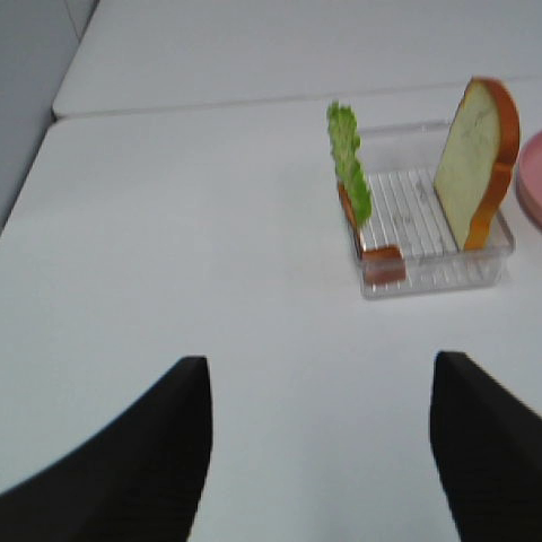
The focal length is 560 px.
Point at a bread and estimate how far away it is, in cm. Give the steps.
Pixel: (472, 180)
Edges: (454, 237), (501, 84)
Span in the image = sqrt((501 - 454)**2 + (237 - 84)**2) = 160 px
Real span ~ 14.4 cm
Depth = focal length * real span / span in the image = 560 * 14.4 / 160 = 50.4 cm
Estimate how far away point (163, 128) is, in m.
0.69
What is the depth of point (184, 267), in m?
0.52
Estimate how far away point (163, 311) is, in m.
0.49
